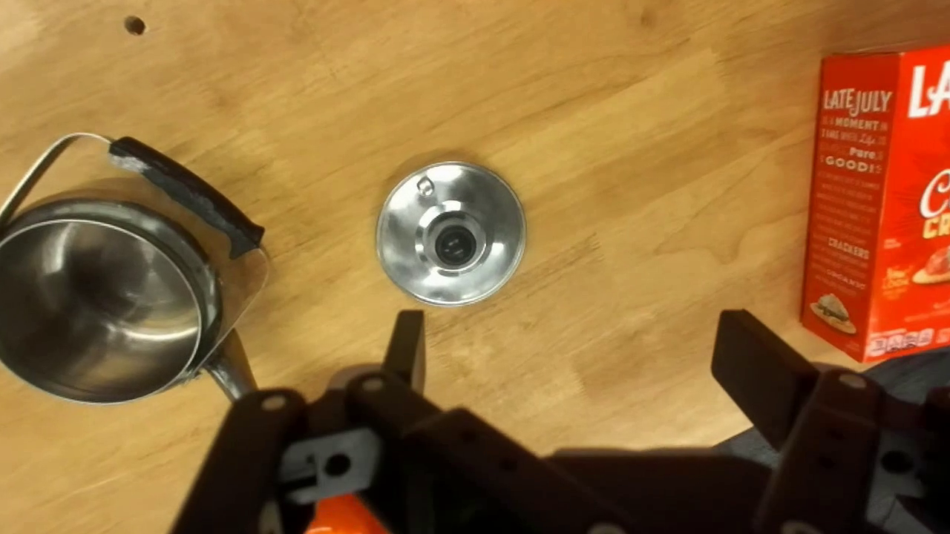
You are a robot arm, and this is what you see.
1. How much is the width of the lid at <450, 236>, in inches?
3.8 in
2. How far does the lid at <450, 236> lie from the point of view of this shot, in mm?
351 mm
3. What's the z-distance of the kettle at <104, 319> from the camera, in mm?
325 mm
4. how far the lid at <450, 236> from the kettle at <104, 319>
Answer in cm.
21.3 cm
